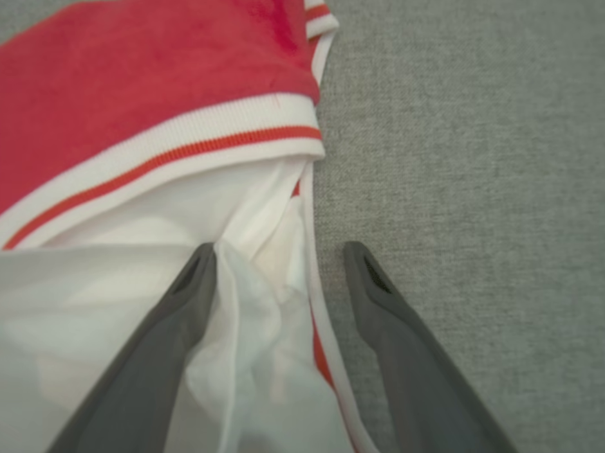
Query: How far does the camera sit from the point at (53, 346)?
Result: roughly 8.3 cm
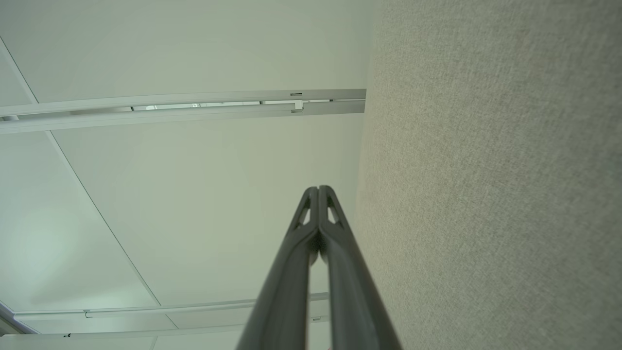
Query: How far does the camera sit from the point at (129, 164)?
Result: roughly 67.3 cm
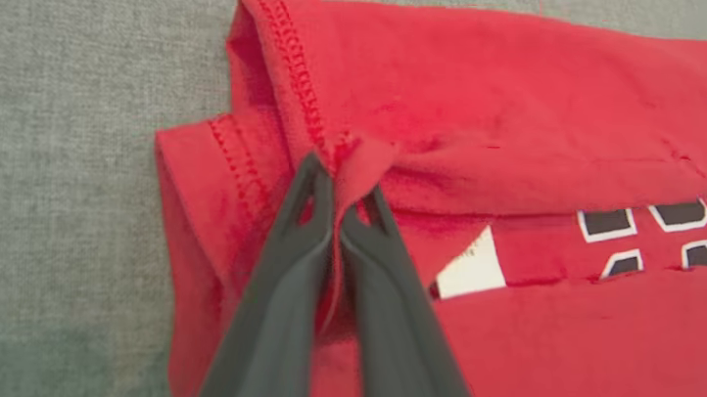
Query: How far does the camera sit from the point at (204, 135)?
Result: roughly 11.5 cm
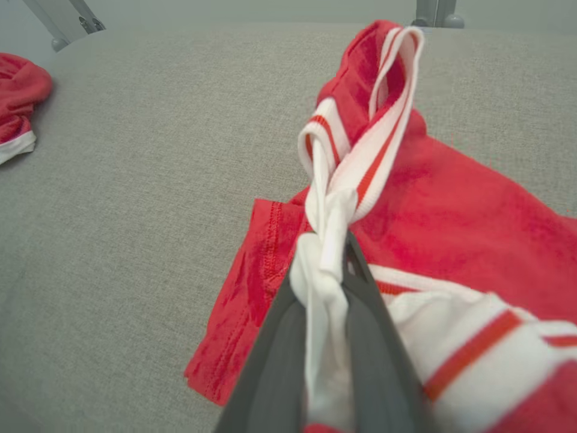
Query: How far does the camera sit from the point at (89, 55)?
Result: roughly 45.4 cm
